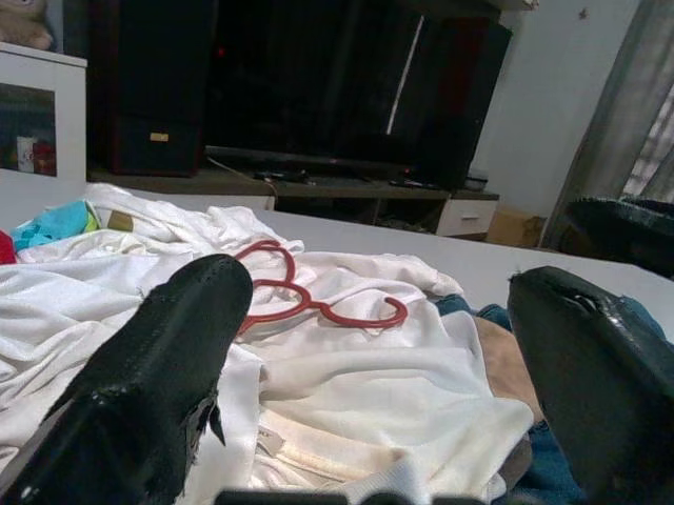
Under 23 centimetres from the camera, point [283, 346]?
No
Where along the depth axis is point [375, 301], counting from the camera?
38.1 centimetres from the camera.
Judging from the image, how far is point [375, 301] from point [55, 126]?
It's about 106.4 centimetres.
